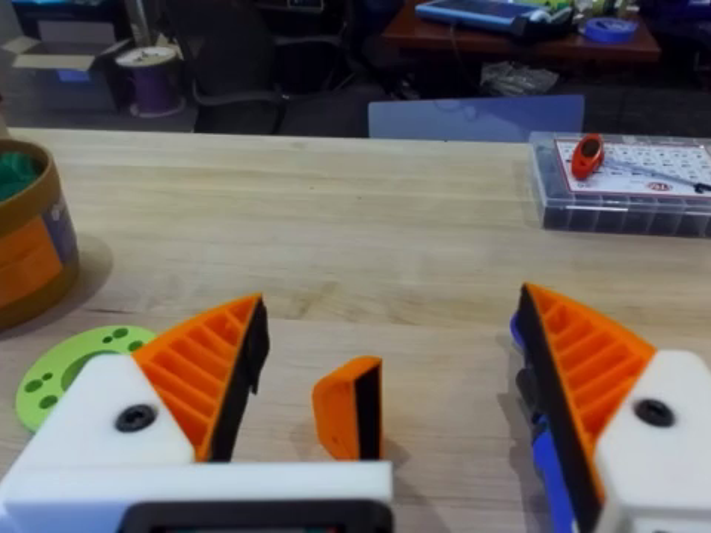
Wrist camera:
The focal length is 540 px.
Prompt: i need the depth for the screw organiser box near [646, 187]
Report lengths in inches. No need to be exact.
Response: 19 in

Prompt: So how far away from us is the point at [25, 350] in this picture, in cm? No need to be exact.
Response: 40 cm

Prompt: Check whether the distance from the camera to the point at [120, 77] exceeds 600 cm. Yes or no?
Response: No

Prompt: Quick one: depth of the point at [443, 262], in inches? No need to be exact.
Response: 18 in

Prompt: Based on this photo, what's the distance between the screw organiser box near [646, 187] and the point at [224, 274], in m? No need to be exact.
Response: 0.38 m

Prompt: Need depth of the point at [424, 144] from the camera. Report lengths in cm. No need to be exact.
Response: 64 cm

